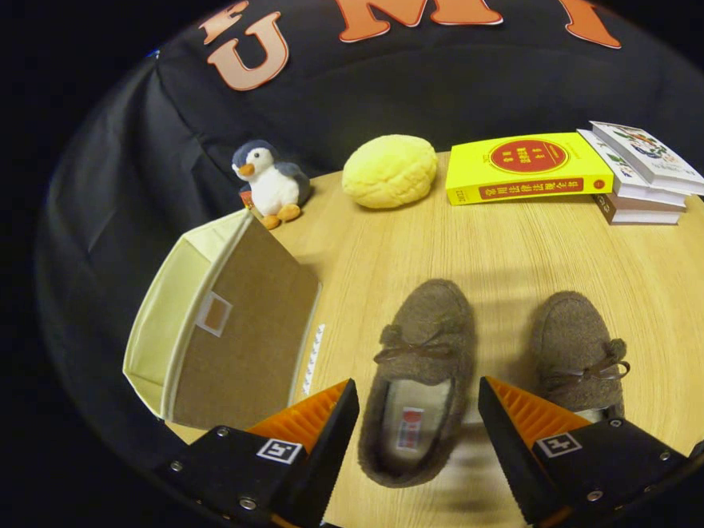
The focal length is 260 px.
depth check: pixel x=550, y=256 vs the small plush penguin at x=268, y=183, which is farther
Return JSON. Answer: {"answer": "small plush penguin at x=268, y=183"}
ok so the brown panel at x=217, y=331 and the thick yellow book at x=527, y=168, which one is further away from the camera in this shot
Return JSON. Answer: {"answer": "thick yellow book"}
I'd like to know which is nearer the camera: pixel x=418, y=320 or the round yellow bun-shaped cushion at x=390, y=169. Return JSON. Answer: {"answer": "pixel x=418, y=320"}
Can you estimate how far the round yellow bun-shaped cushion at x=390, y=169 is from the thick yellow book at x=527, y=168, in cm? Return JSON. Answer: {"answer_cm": 21.0}
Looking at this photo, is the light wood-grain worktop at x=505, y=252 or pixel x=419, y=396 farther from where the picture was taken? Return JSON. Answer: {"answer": "light wood-grain worktop at x=505, y=252"}
